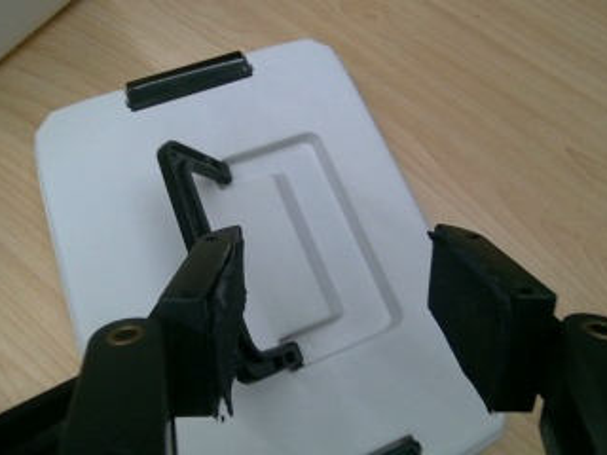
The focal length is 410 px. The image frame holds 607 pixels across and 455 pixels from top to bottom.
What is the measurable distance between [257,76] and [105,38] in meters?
0.106

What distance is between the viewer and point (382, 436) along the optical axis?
0.184 metres

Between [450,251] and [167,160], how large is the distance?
0.117 m

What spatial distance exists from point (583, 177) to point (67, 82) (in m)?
0.316

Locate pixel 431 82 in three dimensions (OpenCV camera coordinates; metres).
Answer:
(0.082, -0.093, 0.262)

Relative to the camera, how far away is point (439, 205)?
236mm

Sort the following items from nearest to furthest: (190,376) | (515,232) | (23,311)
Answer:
(190,376) < (23,311) < (515,232)

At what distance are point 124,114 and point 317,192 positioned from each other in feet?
0.372

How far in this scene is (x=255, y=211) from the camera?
213 mm

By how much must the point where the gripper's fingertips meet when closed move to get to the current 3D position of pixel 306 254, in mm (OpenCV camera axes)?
(-8, 8, 97)

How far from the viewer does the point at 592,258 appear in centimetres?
23.1

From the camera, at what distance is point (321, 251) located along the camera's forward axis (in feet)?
0.694

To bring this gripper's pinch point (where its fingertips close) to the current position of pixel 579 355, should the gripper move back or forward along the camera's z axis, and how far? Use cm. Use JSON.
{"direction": "back", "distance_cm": 5.0}

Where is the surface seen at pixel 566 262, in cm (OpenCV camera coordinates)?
(14.8, 2.0, 23.0)

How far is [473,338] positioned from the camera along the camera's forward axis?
0.272 ft

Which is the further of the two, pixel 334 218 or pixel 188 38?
pixel 188 38

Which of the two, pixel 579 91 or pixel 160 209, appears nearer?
pixel 160 209

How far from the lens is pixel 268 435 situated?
18.1cm

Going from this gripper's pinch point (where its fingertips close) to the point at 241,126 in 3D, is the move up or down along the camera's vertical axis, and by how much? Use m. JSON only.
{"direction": "up", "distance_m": 0.061}

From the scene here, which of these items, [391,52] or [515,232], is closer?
[515,232]

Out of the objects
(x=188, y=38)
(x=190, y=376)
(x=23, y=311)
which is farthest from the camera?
(x=188, y=38)

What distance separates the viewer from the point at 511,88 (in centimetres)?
26.4

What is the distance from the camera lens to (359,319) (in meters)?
0.203

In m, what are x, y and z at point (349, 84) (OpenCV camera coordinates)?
(0.027, -0.083, 0.240)

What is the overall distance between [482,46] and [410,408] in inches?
9.15

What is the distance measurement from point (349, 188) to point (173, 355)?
6.28 inches

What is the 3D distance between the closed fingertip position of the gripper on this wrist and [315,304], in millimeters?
95
